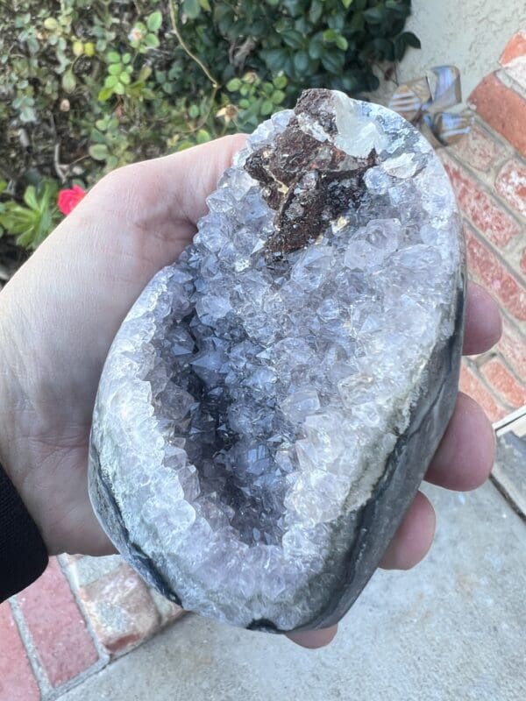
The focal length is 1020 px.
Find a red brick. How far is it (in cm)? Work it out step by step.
Position in the image: (57, 626)
Edge pixels: (50, 561), (72, 678)
Size in pixels = √((72 - 50)² + (678 - 561)²) = 119 px
True size ≈ 17.0 cm
Depth = focal length × true size / size in pixels = 1020 × 17.0 / 119 = 145.7 cm
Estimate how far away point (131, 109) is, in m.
1.682
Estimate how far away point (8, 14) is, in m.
1.662
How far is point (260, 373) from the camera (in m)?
0.941
